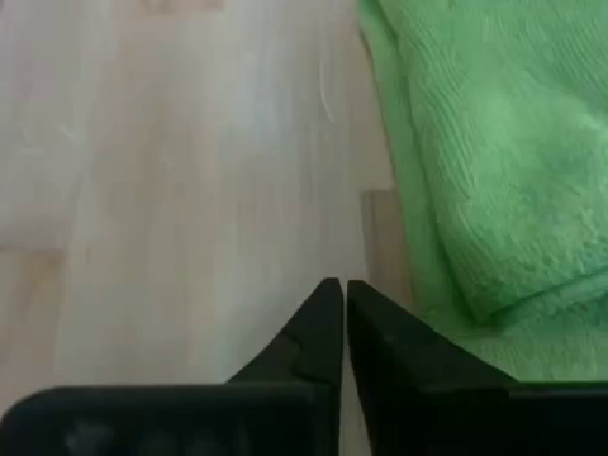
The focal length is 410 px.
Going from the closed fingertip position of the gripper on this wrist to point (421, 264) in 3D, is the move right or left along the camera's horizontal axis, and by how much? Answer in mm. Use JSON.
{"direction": "right", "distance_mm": 20}

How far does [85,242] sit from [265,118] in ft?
0.23

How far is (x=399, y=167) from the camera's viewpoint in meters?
0.13

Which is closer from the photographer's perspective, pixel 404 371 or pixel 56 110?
pixel 404 371

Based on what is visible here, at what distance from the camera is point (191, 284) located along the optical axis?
119mm

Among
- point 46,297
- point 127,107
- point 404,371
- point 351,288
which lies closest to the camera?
point 404,371

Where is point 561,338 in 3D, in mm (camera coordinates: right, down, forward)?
(68, 29, 106)

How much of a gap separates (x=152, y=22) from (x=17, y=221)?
0.289 feet

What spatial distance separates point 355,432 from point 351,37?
13.2 centimetres

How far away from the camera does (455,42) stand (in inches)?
5.47

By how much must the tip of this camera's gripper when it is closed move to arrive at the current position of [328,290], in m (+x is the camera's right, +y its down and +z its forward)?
(-0.007, -0.004, -0.013)

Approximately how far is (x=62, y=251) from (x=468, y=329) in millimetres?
119

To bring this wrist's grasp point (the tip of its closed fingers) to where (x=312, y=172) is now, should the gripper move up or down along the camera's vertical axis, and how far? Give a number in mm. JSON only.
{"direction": "up", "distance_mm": 36}

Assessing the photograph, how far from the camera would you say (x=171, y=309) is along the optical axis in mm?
117

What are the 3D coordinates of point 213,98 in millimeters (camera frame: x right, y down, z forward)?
(-31, -45, 144)

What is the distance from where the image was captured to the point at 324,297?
92 mm

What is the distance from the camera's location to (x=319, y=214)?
0.413ft

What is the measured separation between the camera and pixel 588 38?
0.451ft

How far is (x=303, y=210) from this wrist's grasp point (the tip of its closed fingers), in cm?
3.3

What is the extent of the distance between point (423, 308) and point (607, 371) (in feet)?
0.16

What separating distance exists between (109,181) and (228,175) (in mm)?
38

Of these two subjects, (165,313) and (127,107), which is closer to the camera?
(165,313)

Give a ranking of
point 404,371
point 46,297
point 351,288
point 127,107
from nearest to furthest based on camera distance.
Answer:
point 404,371, point 351,288, point 46,297, point 127,107

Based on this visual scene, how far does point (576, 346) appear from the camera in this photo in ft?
0.35

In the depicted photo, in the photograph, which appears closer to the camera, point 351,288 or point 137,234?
point 351,288

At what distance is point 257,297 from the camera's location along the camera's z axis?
11.7 centimetres

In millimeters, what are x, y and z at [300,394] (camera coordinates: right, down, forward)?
(0, 14, 35)
